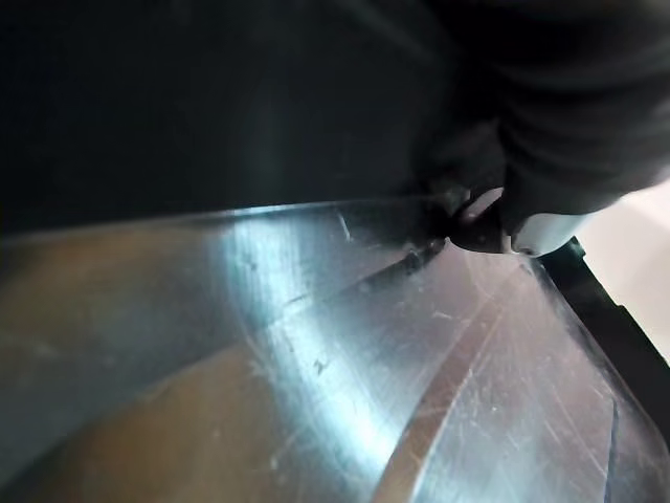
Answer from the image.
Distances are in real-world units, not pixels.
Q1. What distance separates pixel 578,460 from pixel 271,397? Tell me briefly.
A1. As the crow flies, pixel 578,460 to pixel 271,397 is 12.4 cm.

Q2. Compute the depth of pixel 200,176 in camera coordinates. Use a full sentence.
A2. Relative to the camera, pixel 200,176 sits at a depth of 6.1 cm.

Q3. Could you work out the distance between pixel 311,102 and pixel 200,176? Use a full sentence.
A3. A string stretched from pixel 311,102 to pixel 200,176 would measure 2.5 cm.

